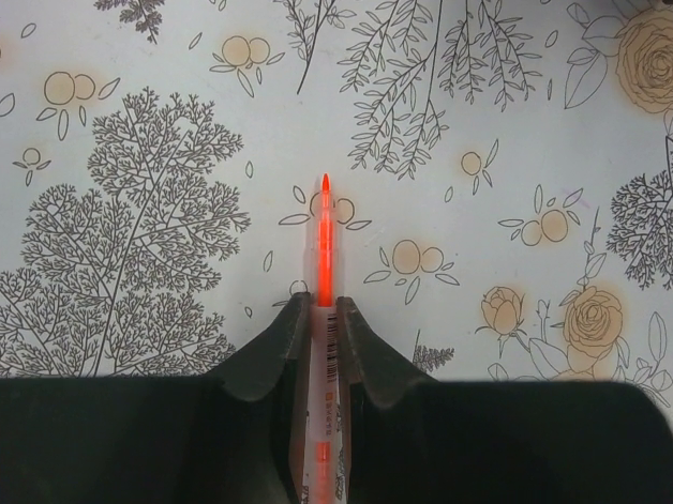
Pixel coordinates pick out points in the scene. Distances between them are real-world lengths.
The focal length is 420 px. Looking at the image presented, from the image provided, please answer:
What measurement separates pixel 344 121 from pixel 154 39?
70mm

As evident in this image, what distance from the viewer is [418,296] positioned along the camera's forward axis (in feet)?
0.52

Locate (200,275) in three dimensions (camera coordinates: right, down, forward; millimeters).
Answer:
(-48, 8, 147)

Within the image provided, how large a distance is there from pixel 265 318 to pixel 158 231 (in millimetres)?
48

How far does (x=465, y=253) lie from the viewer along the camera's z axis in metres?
0.16

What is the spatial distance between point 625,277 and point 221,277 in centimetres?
16.0

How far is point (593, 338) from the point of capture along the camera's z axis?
17.1cm

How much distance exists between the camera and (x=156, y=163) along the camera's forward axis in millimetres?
143

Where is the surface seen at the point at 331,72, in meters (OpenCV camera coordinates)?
(-0.002, -0.064, 0.150)

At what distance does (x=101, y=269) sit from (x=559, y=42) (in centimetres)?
18.9

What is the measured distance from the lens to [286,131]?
14.9cm

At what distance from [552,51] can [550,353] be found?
0.386 feet

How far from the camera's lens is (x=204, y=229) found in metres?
0.15

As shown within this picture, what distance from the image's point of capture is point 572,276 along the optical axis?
0.17 metres

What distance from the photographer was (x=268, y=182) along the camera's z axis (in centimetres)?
14.9

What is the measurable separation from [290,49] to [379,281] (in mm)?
89

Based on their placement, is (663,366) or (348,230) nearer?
(348,230)

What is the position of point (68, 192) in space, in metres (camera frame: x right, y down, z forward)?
(-0.091, -0.020, 0.139)

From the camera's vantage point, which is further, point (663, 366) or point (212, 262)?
point (663, 366)

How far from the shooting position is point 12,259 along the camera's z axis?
0.14m

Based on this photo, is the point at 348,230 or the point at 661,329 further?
the point at 661,329
